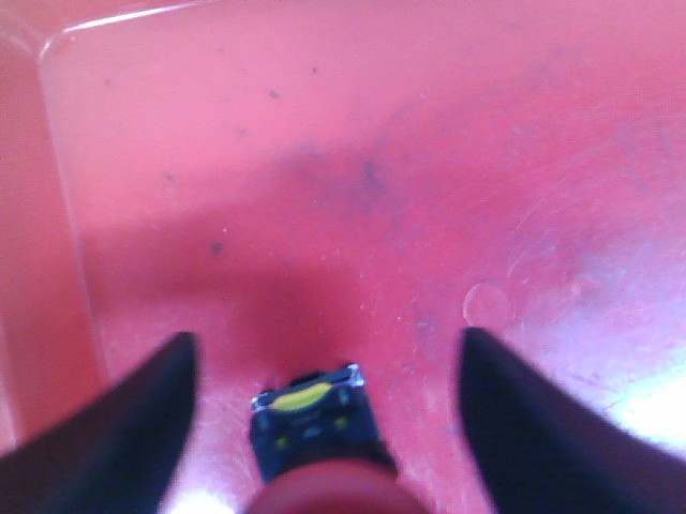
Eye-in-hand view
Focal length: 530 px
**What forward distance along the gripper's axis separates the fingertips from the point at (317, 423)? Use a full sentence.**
Only counting the approach direction, the point at (317, 423) is forward of the fingertip plane by 0.019 meters.

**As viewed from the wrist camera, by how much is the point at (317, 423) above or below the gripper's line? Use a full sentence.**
The gripper's vertical error to the point at (317, 423), expressed in its own frame, is 0.033 meters down.

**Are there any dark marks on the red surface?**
Yes, several dark specks and smudges.

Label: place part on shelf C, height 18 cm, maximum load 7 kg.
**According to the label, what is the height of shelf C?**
18 cm

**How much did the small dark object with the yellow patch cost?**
The photo can't tell us what it cost.

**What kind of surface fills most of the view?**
It is a shiny, scuffed red surface that looks like the inside of a bin or tray.

